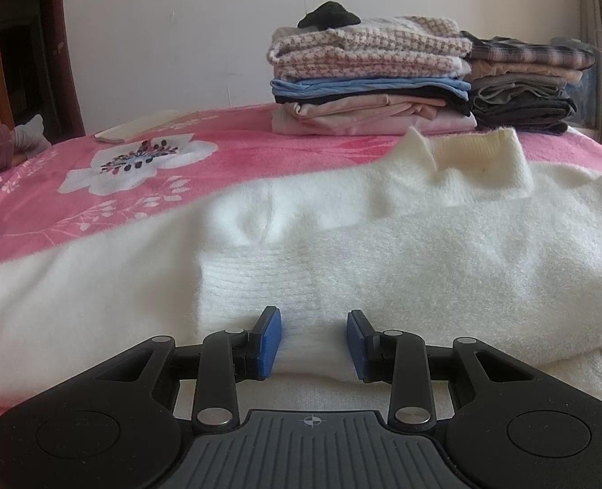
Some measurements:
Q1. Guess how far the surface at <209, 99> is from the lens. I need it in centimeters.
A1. 135.3cm

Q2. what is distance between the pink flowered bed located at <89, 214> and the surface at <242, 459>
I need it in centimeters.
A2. 33.6cm

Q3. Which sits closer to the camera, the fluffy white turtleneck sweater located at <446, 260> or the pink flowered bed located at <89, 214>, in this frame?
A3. The fluffy white turtleneck sweater

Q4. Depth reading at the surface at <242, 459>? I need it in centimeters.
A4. 5.1cm

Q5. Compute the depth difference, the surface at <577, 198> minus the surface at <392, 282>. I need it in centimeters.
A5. 4.2cm

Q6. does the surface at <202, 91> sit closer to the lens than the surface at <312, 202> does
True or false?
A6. False

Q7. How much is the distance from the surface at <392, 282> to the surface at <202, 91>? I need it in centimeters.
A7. 143.3cm

